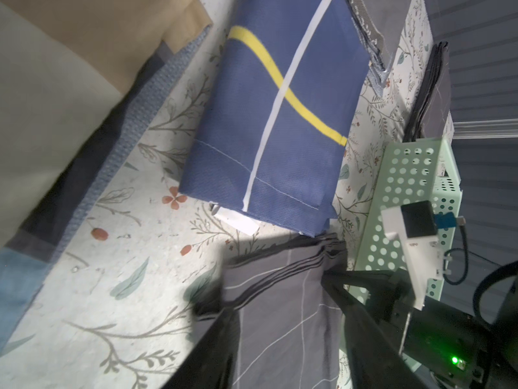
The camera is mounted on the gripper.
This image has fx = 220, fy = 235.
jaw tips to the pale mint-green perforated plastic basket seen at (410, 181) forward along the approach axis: 8.8 in
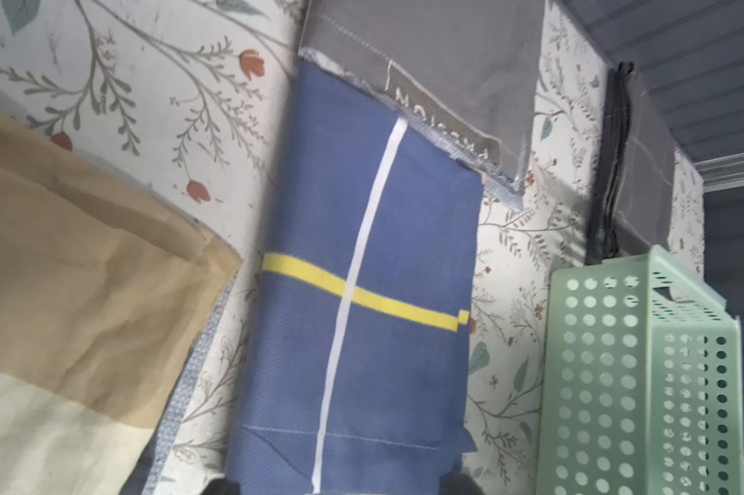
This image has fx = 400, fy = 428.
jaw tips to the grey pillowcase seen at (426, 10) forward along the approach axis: 9.8 in
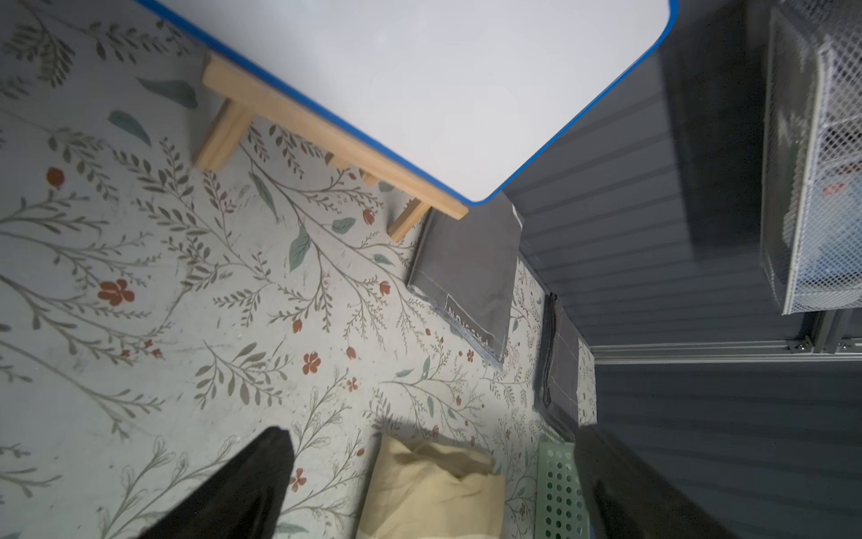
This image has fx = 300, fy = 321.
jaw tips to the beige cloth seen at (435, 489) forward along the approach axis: 4.1 in
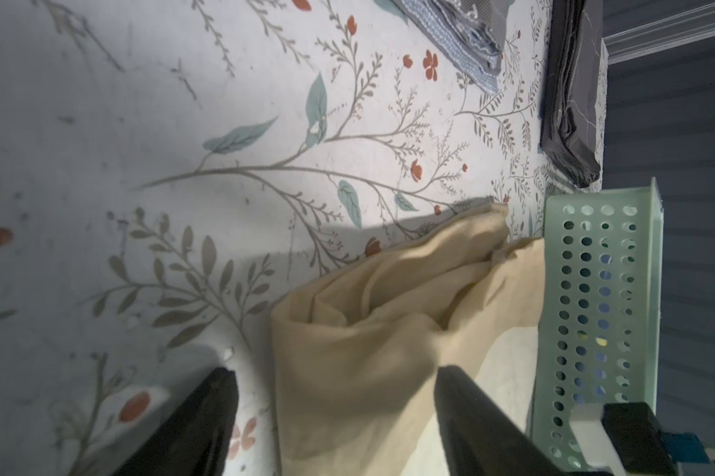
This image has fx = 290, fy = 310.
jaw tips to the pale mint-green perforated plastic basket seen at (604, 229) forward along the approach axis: 7.3 in
